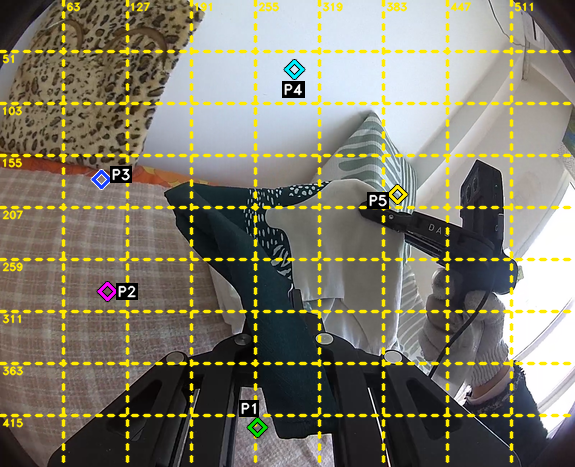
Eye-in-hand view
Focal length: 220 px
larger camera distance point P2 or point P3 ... Point P3
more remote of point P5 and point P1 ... Point P5
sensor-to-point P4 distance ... 42.7 centimetres
